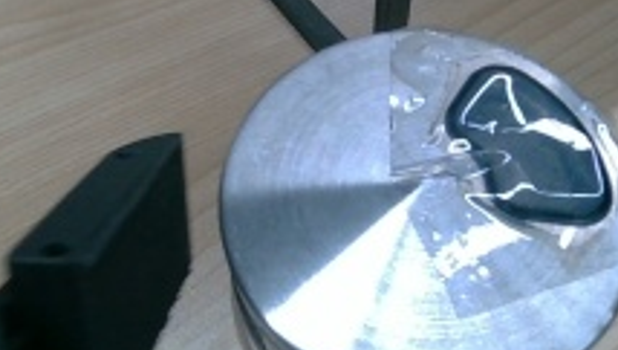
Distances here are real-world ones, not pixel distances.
[INFO] est. distance the point at <47, 331> to the point at <258, 10>: 33.7cm.
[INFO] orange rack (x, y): Orange rack not visible.
[INFO] depth to the brushed metal lid at <417, 221>: 8.4cm.
[INFO] extra camera distance the point at <579, 1> compared to the point at <463, 345>: 30.5cm.
